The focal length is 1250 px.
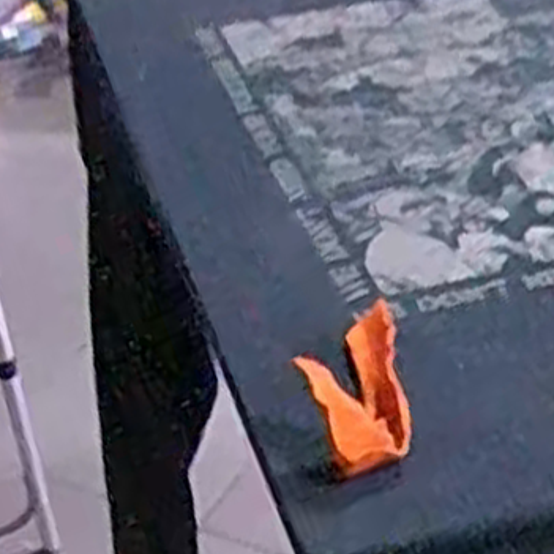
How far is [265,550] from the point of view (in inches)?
42.62

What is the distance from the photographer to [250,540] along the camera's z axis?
1073mm

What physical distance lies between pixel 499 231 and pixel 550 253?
0.100 ft

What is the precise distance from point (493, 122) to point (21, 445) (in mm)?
1098

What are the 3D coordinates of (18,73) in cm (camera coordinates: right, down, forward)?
(-54.3, -42.6, 273.6)

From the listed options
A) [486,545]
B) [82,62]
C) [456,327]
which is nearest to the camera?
[486,545]

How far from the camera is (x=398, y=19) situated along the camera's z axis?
2.631ft

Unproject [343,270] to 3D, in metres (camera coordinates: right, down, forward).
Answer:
(0.031, -0.003, 0.577)

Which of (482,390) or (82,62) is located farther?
(82,62)

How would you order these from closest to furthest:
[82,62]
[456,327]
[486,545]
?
1. [486,545]
2. [456,327]
3. [82,62]

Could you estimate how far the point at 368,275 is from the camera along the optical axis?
0.57m

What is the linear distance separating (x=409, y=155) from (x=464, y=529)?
0.26m

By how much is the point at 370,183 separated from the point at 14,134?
7.529 ft

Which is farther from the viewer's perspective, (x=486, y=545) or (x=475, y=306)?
(x=475, y=306)

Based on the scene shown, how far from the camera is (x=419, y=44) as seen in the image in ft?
2.50

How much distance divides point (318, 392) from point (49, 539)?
1.25 metres

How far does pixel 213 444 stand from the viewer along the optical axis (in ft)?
3.37

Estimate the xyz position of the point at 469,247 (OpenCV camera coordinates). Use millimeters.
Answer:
(90, -14, 585)

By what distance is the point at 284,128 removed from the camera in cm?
68.8

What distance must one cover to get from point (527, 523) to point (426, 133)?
0.28 metres

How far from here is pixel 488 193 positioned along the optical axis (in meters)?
0.62

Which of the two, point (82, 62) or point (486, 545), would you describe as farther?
point (82, 62)

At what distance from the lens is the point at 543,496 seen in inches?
17.71
